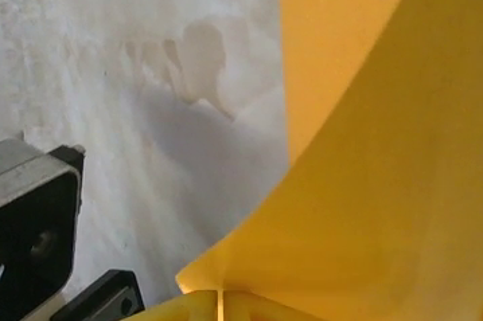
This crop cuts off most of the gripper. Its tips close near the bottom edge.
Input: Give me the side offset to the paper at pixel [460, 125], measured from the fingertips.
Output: right 0.036 meters
